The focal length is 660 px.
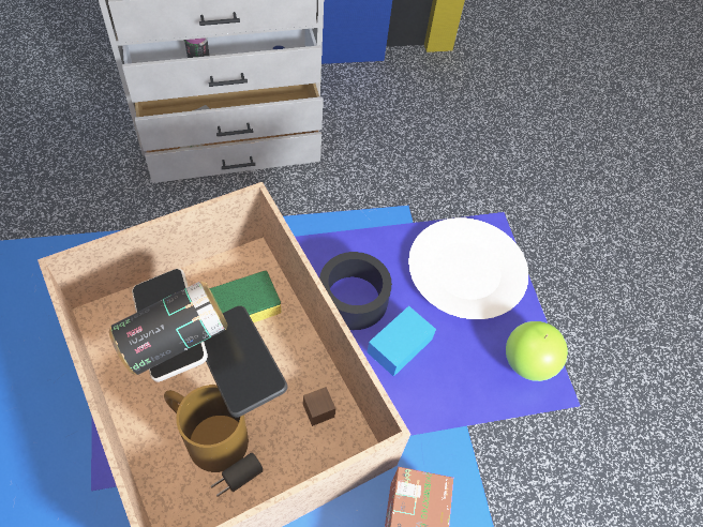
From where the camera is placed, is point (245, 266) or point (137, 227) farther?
point (245, 266)

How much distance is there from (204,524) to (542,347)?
0.472 meters

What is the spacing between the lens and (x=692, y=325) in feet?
6.263

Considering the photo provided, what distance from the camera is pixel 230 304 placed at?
2.950ft

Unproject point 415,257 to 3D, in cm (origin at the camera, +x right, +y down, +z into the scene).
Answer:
(9.6, -0.9, 98.9)

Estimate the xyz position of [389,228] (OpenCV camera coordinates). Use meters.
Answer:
(0.059, -0.054, 1.032)

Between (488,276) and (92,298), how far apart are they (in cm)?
56.9

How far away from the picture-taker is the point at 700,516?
5.260 feet

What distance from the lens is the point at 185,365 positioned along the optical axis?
2.544 feet

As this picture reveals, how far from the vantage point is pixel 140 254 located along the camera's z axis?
895 millimetres

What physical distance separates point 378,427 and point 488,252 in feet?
1.144

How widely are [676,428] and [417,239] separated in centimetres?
114.8

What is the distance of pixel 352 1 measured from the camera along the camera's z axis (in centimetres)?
221.3

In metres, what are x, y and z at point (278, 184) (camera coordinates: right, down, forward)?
(-0.231, -0.248, 2.088)

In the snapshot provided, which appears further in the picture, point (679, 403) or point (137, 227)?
point (679, 403)

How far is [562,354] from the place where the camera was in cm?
85.9

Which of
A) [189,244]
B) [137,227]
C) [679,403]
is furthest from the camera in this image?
[679,403]

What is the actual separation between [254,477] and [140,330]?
0.224m

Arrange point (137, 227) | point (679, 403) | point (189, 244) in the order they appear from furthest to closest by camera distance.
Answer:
point (679, 403)
point (189, 244)
point (137, 227)

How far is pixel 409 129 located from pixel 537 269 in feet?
2.170

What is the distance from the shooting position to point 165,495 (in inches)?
30.95

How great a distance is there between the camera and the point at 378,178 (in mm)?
2133

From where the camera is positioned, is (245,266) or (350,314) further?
(245,266)
